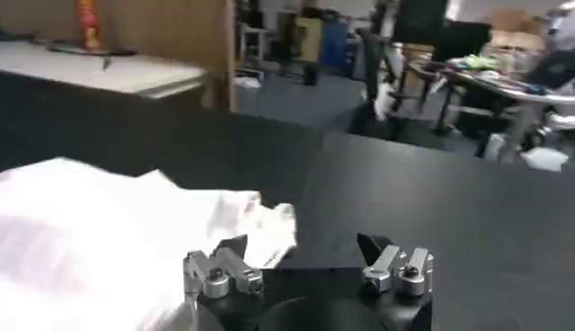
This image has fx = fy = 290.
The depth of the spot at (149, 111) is 593mm.
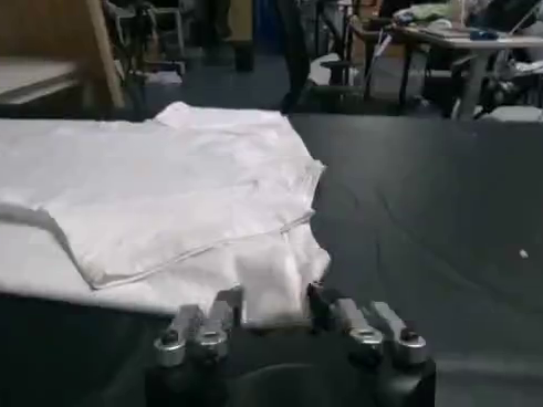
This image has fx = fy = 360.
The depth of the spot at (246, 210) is 293mm.
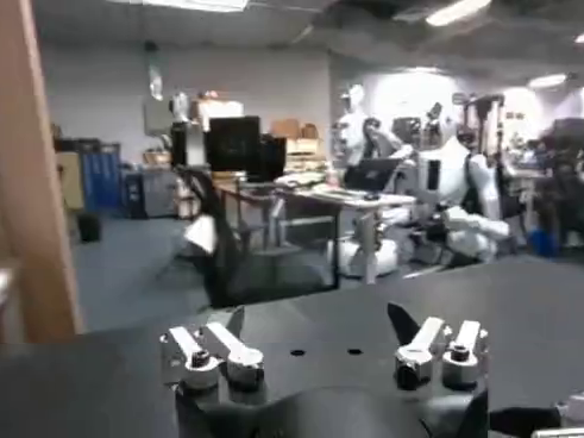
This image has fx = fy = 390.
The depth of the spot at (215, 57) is 6609mm.
